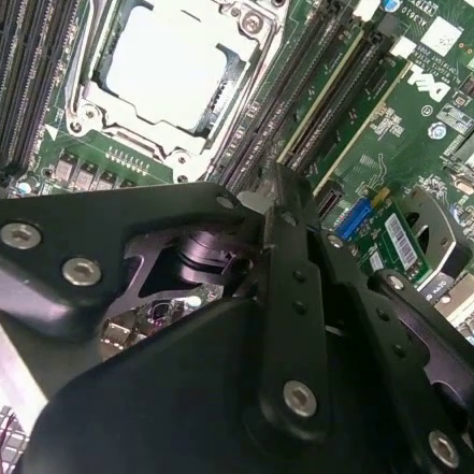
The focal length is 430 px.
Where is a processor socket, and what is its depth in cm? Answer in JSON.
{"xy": [183, 48], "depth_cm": 17.6}
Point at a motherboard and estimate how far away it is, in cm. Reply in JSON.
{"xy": [426, 86], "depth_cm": 18.8}
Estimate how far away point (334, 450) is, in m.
0.065
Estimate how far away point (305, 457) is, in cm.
6.1
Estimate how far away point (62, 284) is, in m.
0.069
